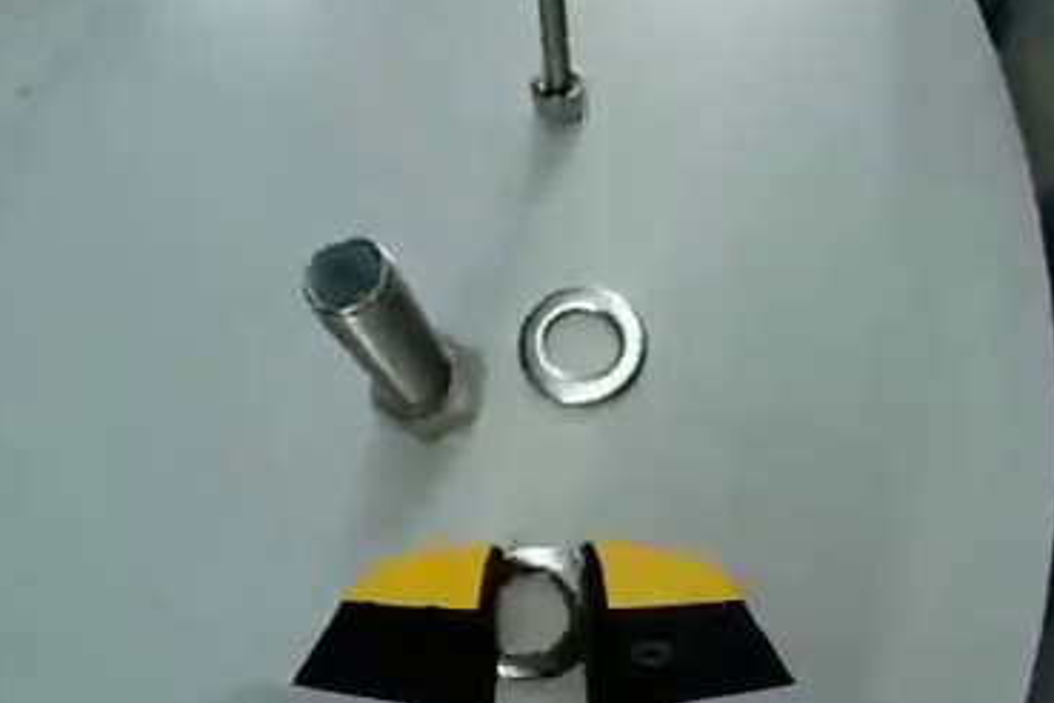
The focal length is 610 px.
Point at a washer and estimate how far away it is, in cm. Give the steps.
Position in the image: (555, 381)
Edges: (521, 347), (644, 347)
Size in the image = 644 - 521 = 123 px
Physical size ≈ 3.5 cm
Distance = focal length * physical size / size in the image = 610 * 3.5 / 123 = 17.4 cm
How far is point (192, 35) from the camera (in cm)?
28.2
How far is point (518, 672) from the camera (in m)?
0.126
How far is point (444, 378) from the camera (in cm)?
15.2
